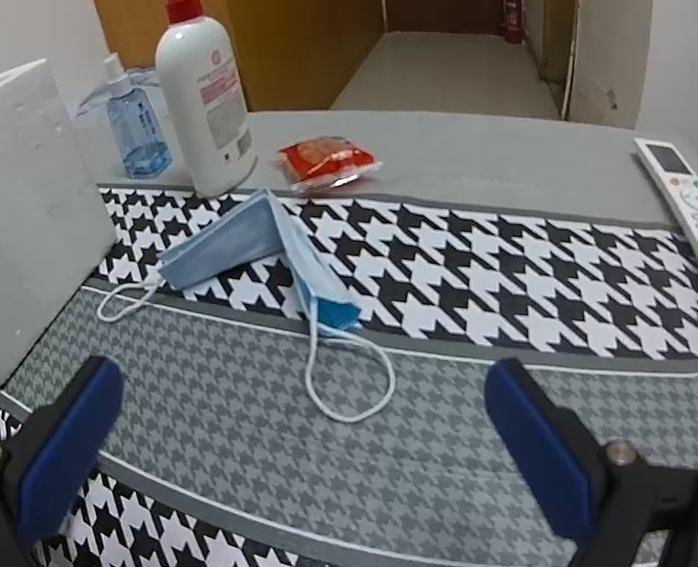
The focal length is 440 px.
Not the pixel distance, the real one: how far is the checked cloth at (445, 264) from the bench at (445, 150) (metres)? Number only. 0.144
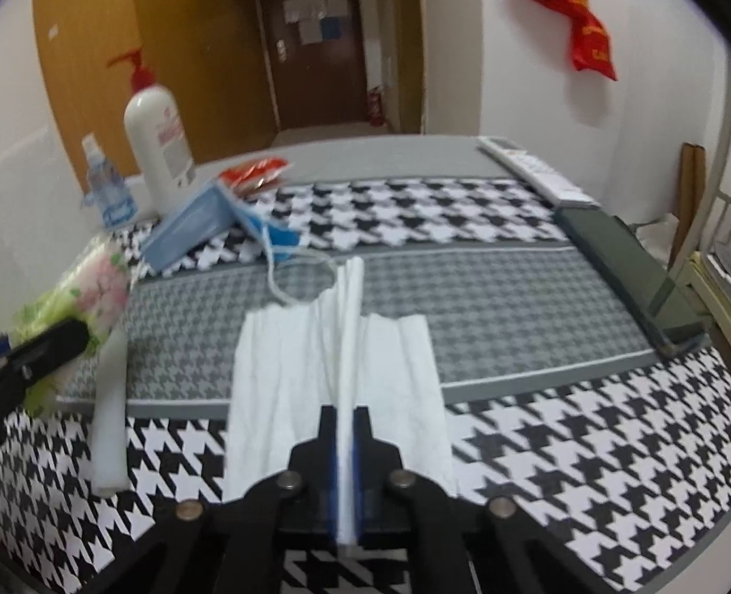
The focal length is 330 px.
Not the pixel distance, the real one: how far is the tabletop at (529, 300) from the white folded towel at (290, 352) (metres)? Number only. 0.143
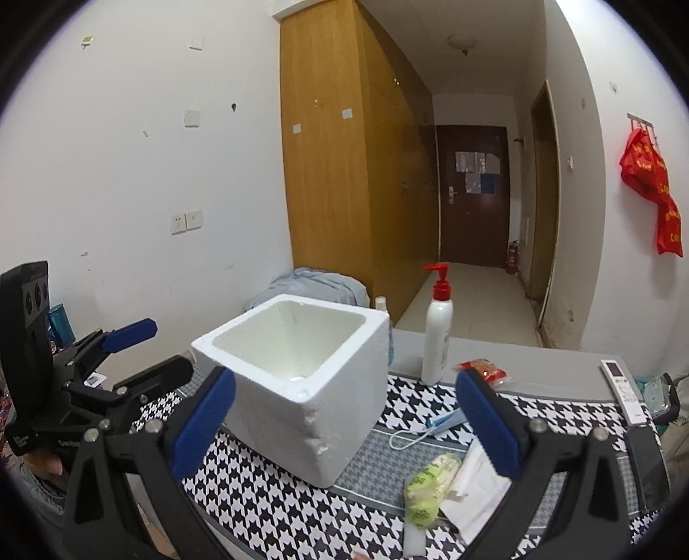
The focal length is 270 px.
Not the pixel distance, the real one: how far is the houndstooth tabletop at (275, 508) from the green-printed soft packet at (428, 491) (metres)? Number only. 0.170
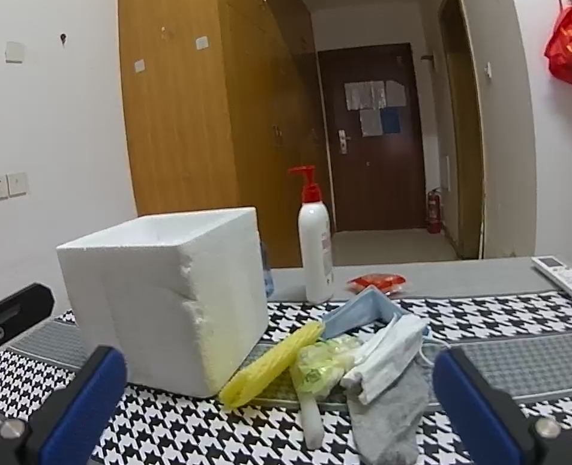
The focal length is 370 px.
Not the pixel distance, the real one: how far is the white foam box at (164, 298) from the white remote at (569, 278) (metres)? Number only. 0.544
